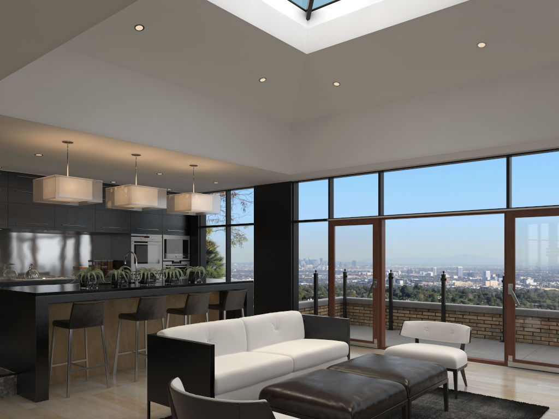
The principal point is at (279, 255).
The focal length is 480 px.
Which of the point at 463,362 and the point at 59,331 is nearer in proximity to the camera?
the point at 463,362

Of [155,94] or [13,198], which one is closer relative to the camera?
[155,94]

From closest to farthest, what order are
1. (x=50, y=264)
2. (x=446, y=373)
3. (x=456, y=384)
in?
(x=446, y=373) < (x=456, y=384) < (x=50, y=264)

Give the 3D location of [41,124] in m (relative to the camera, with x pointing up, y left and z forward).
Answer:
(1.30, 2.37, 4.79)

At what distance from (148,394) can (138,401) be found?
634 millimetres

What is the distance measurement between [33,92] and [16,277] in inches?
170

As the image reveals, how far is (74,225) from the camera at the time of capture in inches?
322

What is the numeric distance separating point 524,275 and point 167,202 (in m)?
4.86

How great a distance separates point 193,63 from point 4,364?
3.97 metres

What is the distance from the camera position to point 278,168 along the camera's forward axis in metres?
7.54

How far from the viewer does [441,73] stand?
5.86m

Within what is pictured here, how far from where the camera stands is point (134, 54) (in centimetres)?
525

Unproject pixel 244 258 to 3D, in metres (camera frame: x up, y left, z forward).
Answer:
(-0.05, 0.67, 9.27)

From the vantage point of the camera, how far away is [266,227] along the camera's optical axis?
28.8 feet

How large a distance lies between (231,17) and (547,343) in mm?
5264

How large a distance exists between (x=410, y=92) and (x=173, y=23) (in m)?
3.17

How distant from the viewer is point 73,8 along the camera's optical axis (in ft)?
8.34

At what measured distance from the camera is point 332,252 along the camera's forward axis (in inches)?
310

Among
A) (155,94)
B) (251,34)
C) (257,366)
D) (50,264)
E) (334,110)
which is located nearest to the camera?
(257,366)

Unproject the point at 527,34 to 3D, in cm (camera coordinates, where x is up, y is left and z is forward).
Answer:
(230, -257, 501)

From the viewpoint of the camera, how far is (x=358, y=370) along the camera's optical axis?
4.11 metres

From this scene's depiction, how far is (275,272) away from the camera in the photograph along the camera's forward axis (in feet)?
28.4

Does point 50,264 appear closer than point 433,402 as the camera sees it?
No
